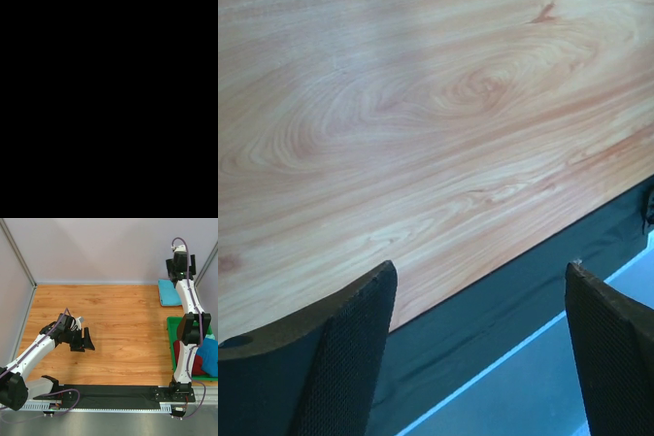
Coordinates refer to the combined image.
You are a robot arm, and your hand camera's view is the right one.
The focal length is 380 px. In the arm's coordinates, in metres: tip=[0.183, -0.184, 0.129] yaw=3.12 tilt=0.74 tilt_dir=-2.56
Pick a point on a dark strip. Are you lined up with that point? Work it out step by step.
Dark strip: pixel (534, 286)
Where the gripper would land if lowered straight down: (362, 180)
Gap right in the picture ~ 0.165 m
Gap up in the picture ~ -0.156 m
Picture right, in the arm's axes = (cos(yaw), sin(yaw)) = (cos(3.12), sin(3.12)) = (-1.000, 0.022)
Picture up, in the arm's axes = (-sin(yaw), cos(yaw)) = (-0.022, -1.000)
Move = gap right * picture right + gap up * picture up = 0.165 * (-1.000, 0.022) + (-0.156) * (-0.022, -1.000) = (-0.162, 0.160) m
Target = tip + move = (0.183, -0.184) + (-0.162, 0.160) = (0.021, -0.024) m
Length of the move = sqrt((-0.162)**2 + 0.160**2) = 0.228 m
Lined up (within 0.02 m)? 0.228 >= 0.02, so no
